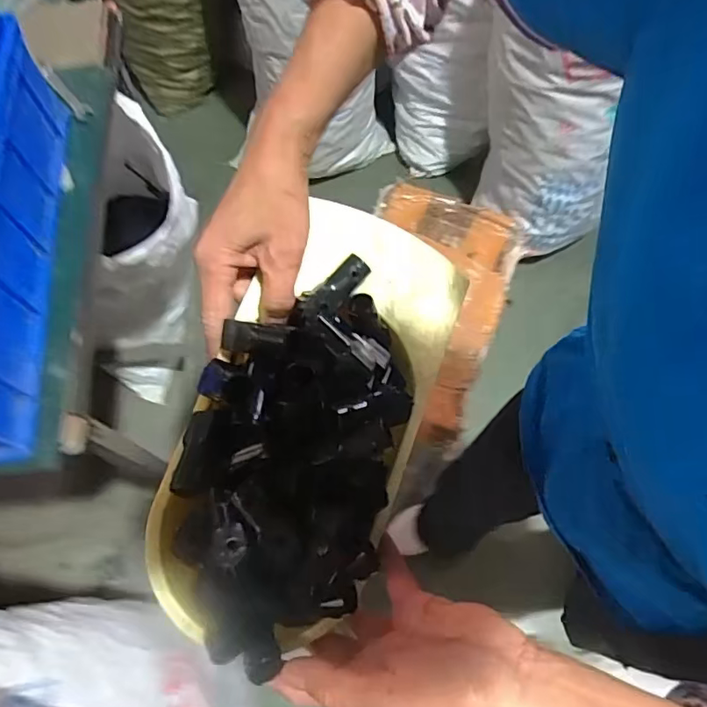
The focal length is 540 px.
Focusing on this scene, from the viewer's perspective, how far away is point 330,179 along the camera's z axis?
1.94 meters

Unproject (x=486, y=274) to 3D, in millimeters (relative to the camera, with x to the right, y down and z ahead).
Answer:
(205, -121, 831)

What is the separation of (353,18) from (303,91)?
0.159ft

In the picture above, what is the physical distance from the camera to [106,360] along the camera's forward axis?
1221 mm

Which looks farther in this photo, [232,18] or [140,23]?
[140,23]

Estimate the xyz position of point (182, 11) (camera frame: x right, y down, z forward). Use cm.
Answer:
(-47.3, -94.7, 149.2)

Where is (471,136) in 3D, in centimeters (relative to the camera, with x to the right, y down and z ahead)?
(37.2, -68.4, 169.6)

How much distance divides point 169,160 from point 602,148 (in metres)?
0.92

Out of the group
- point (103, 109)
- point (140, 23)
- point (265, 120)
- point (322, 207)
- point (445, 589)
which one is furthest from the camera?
point (140, 23)

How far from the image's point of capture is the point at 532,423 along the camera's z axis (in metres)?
0.53

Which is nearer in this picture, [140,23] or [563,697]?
[563,697]

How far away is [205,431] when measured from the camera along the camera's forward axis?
31.0 cm

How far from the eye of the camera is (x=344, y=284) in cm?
34.7

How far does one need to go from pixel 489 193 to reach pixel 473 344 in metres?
0.81

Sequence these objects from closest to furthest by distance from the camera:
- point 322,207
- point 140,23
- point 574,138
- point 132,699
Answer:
point 322,207, point 132,699, point 574,138, point 140,23

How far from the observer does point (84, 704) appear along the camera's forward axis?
59.1 cm

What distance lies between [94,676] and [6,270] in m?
0.46

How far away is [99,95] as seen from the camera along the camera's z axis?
29.06 inches

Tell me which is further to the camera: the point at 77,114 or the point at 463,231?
the point at 463,231

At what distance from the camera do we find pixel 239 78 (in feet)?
4.57

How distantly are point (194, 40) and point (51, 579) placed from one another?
1.46 m

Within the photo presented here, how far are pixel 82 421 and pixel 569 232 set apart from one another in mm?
1247

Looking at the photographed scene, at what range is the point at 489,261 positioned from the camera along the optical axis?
858mm
